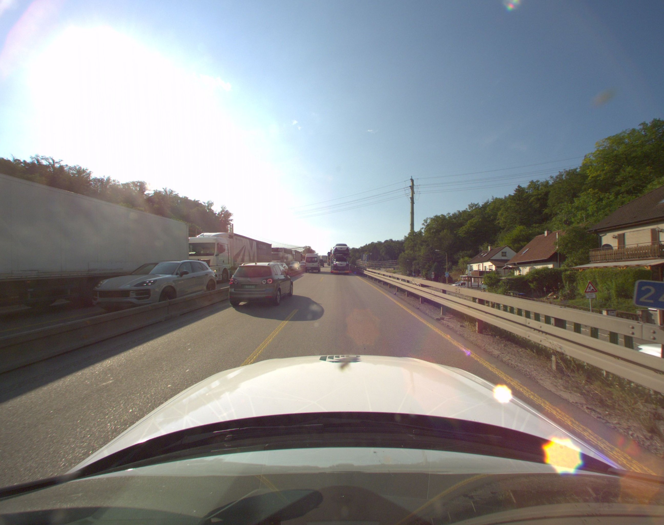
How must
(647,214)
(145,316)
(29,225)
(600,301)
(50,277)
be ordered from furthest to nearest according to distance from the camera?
(647,214) → (600,301) → (50,277) → (29,225) → (145,316)

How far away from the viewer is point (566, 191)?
62525 mm

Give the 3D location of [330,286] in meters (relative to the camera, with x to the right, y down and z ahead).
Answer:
(-0.37, 1.62, 15.86)

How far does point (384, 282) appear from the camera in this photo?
17625mm

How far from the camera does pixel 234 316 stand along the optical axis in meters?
7.29

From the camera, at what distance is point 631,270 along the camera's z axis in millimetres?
16980

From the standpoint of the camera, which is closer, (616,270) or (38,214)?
(38,214)

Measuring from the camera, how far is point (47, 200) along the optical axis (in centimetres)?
771

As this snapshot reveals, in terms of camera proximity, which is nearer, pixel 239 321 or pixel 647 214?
pixel 239 321

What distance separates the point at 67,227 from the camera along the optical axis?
27.1ft

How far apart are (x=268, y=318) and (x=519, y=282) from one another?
99.5 ft

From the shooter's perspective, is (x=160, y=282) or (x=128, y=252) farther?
(x=128, y=252)

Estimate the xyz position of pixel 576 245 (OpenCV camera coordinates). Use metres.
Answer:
(26.03, -1.64, 26.96)

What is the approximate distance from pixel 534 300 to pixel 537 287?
2854 centimetres

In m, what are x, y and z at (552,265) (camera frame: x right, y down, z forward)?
(27.04, 0.57, 31.09)

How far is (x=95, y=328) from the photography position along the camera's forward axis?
194 inches

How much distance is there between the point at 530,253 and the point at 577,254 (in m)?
10.2

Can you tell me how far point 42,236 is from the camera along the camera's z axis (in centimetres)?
756

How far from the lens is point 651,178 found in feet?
164

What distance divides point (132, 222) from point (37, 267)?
12.9 ft

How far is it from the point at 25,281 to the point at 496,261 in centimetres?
5682

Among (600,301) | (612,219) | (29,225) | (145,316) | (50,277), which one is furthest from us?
(612,219)

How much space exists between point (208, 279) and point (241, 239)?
40.9 ft
